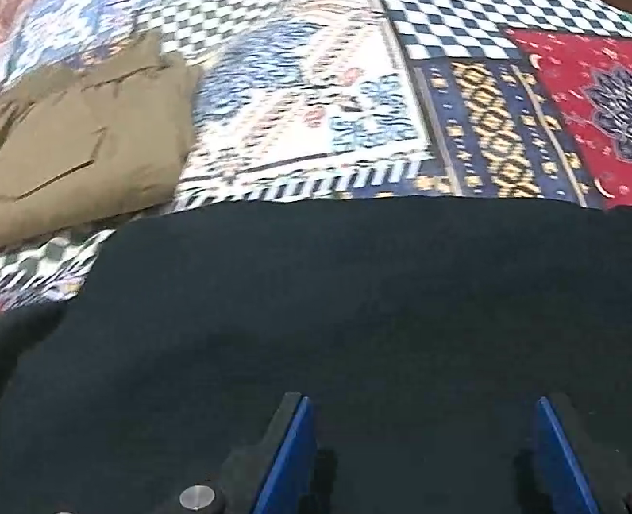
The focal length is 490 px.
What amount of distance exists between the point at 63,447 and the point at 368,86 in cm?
25.6

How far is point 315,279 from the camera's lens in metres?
0.187

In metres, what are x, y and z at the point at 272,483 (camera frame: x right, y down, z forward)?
(-0.010, 0.042, 0.086)

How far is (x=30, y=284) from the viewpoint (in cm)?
26.6

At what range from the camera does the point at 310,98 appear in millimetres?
295

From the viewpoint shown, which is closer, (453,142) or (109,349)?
(109,349)

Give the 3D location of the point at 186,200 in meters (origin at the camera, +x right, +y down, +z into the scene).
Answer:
(-0.073, -0.031, 0.265)

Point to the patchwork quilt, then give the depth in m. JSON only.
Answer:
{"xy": [345, 87], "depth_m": 0.296}

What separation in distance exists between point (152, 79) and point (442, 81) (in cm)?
21.3

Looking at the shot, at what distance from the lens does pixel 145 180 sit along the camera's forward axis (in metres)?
0.284

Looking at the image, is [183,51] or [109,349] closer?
[109,349]

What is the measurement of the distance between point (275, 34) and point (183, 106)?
0.083 m

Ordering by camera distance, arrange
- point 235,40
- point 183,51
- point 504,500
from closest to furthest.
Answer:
point 504,500 → point 235,40 → point 183,51

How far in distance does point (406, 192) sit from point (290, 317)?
12.0 centimetres

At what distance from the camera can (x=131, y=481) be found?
0.449 feet

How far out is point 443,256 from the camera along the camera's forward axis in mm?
187

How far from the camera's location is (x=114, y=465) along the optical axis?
0.143 meters

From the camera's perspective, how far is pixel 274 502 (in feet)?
0.272
